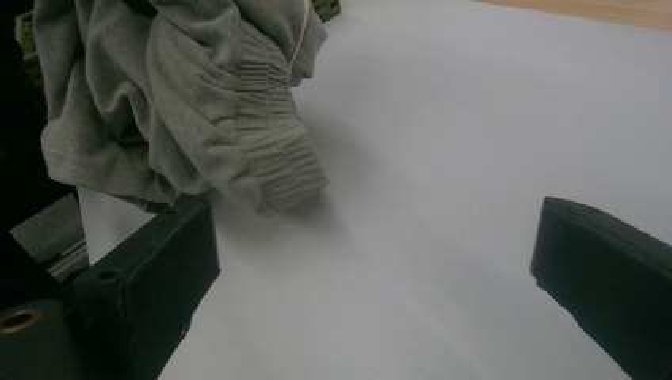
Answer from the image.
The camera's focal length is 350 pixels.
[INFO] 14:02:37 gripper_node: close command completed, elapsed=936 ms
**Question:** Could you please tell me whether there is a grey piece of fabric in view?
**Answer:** Yes, there is.

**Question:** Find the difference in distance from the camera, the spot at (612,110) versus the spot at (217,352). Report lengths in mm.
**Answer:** 44 millimeters

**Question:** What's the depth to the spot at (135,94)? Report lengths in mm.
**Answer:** 240 millimeters

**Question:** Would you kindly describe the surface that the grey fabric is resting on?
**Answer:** It is resting on a smooth, plain white surface.

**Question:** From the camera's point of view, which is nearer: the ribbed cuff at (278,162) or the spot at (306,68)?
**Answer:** The ribbed cuff at (278,162)

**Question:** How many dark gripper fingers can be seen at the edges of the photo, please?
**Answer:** Two gripper fingers

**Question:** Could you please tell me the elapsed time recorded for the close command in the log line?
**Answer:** 936 ms

